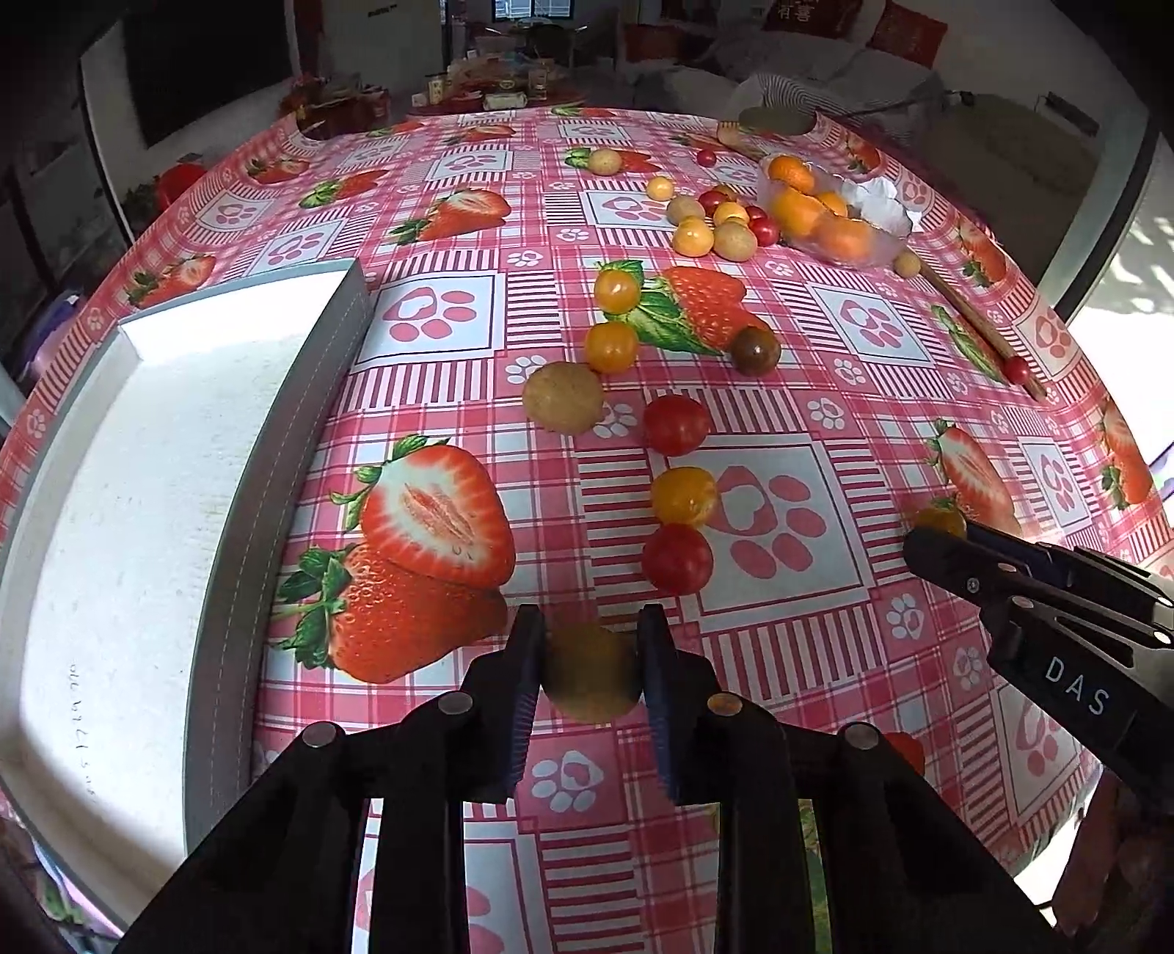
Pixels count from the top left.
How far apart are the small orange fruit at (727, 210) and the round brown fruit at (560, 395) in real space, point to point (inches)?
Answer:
Straight line: 8.3 in.
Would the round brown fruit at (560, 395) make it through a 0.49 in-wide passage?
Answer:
No.
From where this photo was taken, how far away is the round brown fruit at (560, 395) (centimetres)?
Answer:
Roughly 14.8 cm.
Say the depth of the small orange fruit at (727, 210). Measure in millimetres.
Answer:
It's roughly 245 mm from the lens.
